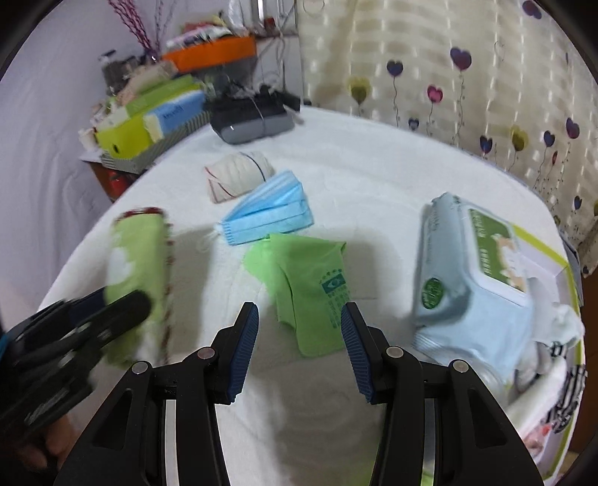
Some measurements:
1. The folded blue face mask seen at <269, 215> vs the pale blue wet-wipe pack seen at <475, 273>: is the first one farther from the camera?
yes
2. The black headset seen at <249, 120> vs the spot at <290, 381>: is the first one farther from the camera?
yes
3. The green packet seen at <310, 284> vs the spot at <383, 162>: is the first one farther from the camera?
no
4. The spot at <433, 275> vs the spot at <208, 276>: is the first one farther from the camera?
no
